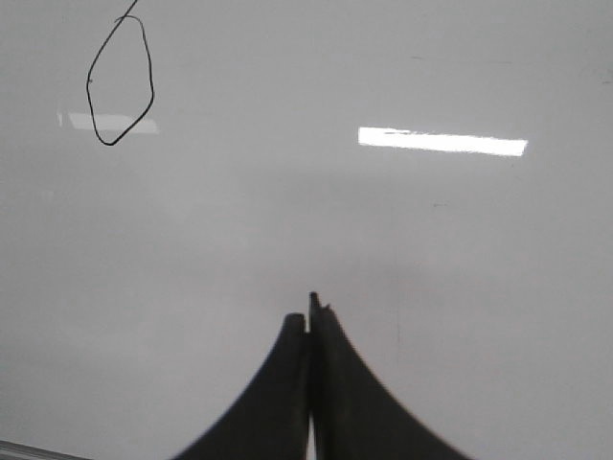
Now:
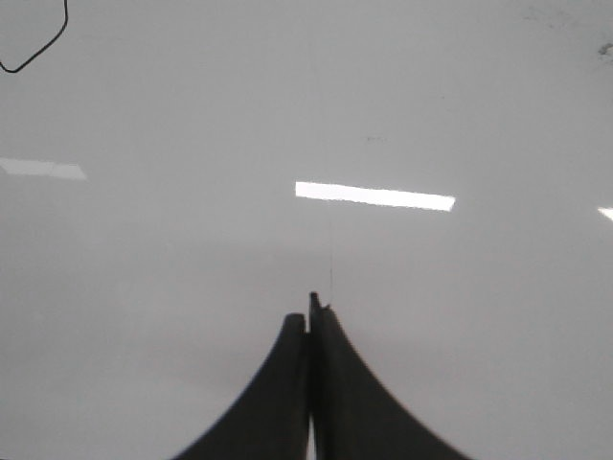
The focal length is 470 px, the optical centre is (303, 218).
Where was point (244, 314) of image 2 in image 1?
hidden
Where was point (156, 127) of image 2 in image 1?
[236, 196]
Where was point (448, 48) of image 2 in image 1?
[519, 119]
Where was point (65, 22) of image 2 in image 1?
[151, 98]
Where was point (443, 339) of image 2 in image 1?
[505, 396]
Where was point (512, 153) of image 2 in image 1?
[582, 225]
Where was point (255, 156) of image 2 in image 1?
[326, 223]
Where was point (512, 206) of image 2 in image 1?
[579, 276]
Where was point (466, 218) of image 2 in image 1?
[532, 286]
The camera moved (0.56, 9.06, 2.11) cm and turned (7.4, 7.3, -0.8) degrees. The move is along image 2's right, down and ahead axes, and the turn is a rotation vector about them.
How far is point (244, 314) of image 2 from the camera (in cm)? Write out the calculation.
In image 1: hidden, so can't triangulate
Estimated depth ≈ 32.1 cm
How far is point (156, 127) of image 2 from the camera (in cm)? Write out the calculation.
In image 1: (236, 196)
Lens distortion: small
Without the rotation = (236, 196) rotated by (-7.4, -7.3, 0.8) degrees = (173, 256)
Shift in y = 256 − 127 = 129 px
Pixels from centre = 256 − 218 = 38 px
Depth = (focal length × move down − pixels from centre × move ahead) / shift = (470 × 9.06 − 38 × 2.11) / 129 = (4258.2 − 80.18) / 129 = 4178.02 / 129 = 32.4 cm
